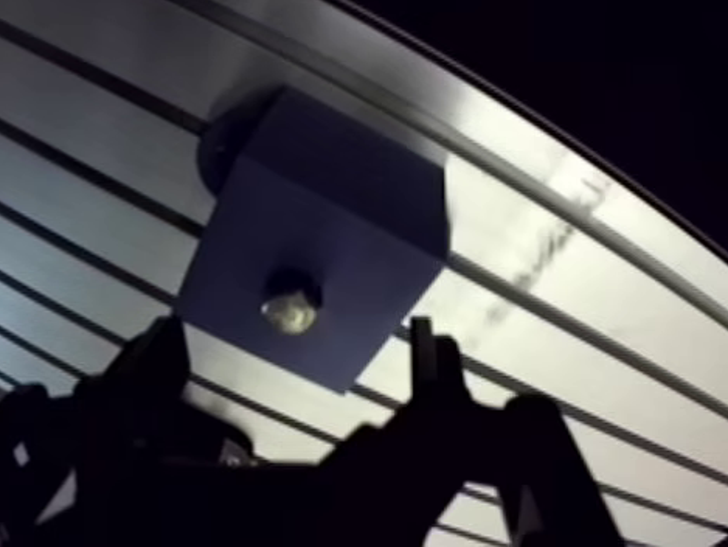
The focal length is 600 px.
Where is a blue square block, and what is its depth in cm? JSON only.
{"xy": [332, 199], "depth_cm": 18.3}
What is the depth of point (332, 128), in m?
0.219
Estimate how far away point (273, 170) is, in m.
0.177
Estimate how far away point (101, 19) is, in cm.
21.3
